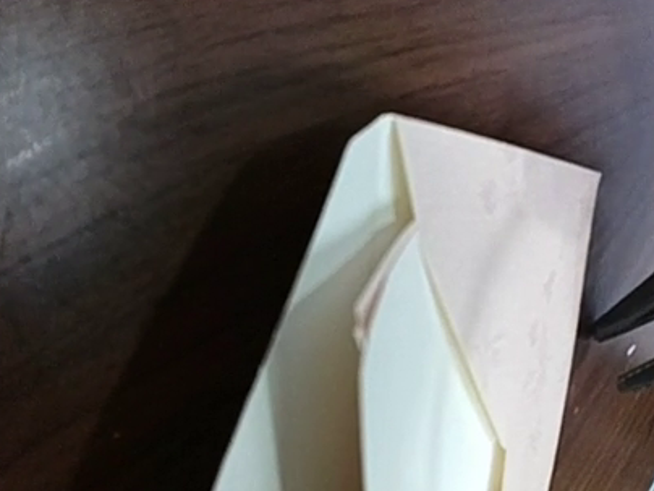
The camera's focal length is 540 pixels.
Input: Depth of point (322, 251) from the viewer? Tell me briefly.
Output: Approximately 8.3 centimeters.
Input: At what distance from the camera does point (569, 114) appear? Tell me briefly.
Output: About 14.5 centimeters from the camera.
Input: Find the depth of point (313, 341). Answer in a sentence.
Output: That's 8.2 centimeters.
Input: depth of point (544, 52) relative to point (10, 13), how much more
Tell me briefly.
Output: Around 7.7 centimeters, I think.
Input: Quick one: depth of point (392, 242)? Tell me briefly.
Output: 9.2 centimeters, roughly.
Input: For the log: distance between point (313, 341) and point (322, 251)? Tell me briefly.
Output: roughly 1.4 centimeters
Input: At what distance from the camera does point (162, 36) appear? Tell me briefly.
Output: Looks like 6.8 centimeters.
